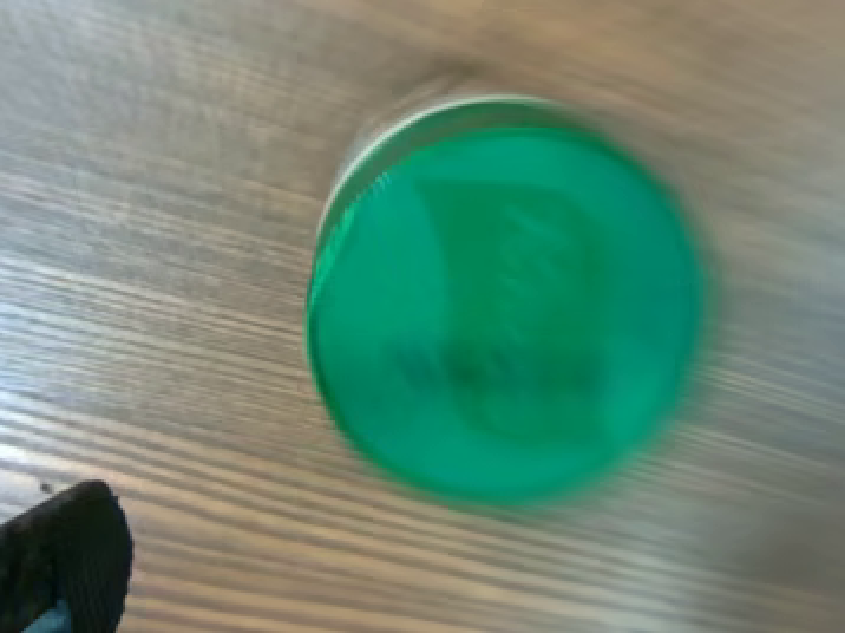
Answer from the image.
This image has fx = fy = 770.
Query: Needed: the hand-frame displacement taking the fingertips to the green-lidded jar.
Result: left: 3 mm, then up: 4 mm, then forward: 43 mm
